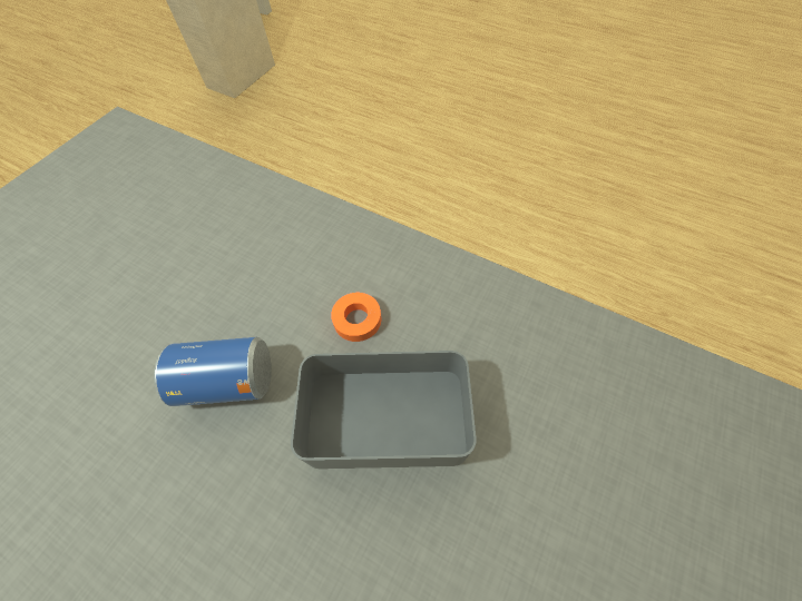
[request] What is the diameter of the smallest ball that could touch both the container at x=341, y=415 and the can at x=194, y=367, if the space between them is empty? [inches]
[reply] 2.0 inches
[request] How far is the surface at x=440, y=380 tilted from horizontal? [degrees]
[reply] 0 degrees
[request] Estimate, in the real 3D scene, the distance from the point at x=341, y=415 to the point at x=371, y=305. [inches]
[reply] 5.8 inches
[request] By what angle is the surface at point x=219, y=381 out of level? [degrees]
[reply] 40 degrees
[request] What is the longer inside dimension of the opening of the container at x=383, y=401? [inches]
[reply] 7.3 inches
